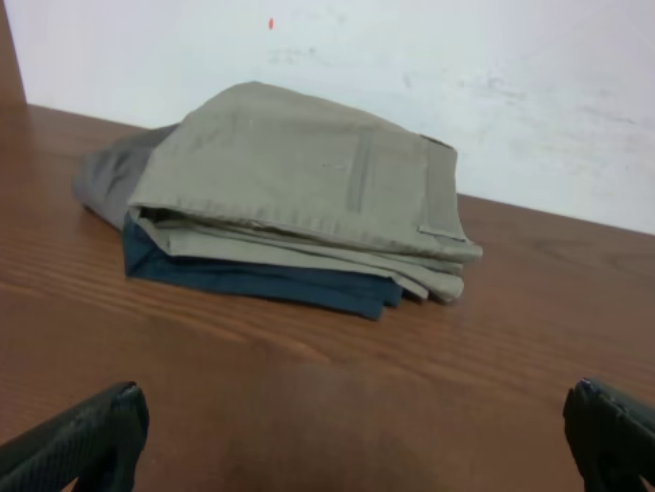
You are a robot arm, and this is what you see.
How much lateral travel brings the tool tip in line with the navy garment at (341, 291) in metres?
Should be 0.013 m left.
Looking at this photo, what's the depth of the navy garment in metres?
Approximately 0.367 m.
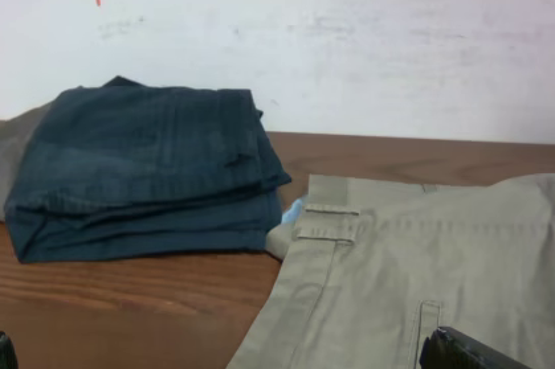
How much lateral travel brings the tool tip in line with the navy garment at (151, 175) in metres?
Should be 0.062 m left.
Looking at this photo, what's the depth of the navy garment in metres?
Approximately 0.389 m.
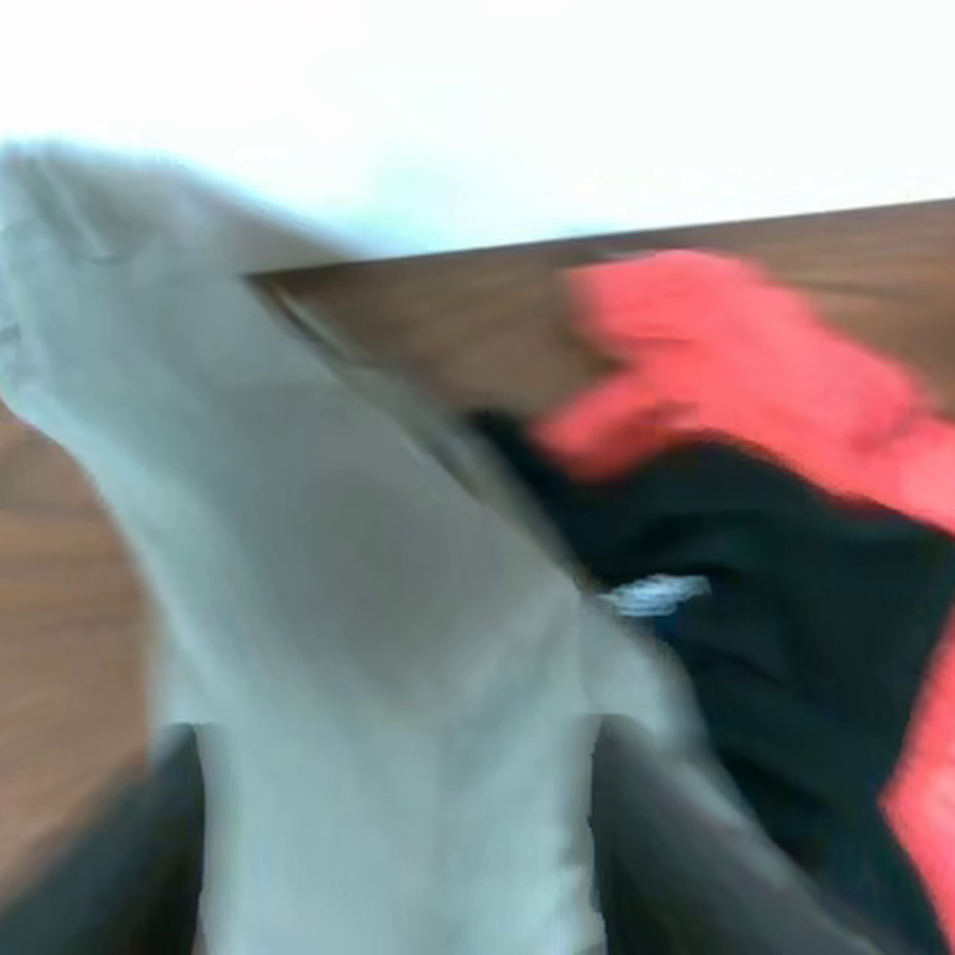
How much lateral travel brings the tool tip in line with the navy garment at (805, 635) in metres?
Should be 0.166 m right.
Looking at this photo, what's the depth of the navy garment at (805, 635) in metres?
Approximately 0.349 m.
